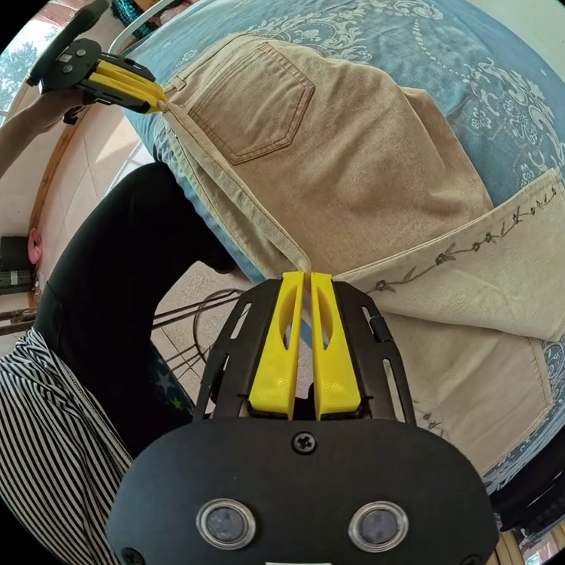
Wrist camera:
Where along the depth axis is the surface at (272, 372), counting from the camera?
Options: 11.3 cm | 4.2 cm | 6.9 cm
6.9 cm
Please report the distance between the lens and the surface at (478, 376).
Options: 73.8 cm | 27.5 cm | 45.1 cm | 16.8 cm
16.8 cm
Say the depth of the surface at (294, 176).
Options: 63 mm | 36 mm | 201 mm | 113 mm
201 mm
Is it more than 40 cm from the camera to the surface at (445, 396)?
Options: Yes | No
No
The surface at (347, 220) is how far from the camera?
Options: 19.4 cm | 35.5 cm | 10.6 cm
19.4 cm
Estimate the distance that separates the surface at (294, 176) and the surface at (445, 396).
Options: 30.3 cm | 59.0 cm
30.3 cm
